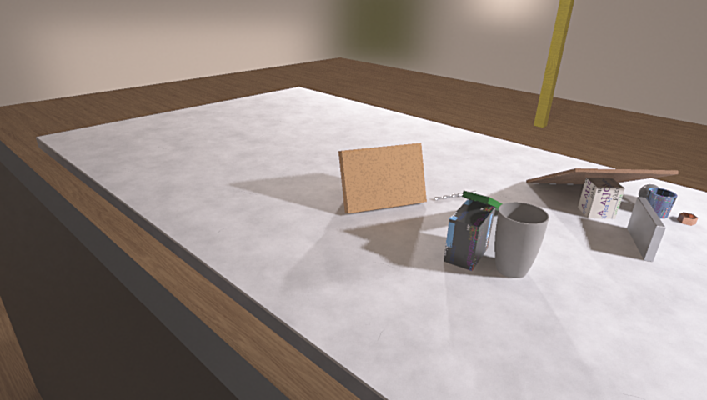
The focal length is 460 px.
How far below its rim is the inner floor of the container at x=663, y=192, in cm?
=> About 4.2 cm
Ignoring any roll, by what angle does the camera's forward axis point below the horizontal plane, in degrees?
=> About 26 deg
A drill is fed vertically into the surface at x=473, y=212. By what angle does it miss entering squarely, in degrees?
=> About 0 deg
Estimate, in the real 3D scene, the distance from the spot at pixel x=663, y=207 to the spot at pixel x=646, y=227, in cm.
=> About 15.1 cm
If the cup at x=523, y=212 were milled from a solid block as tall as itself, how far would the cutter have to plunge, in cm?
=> About 9.5 cm
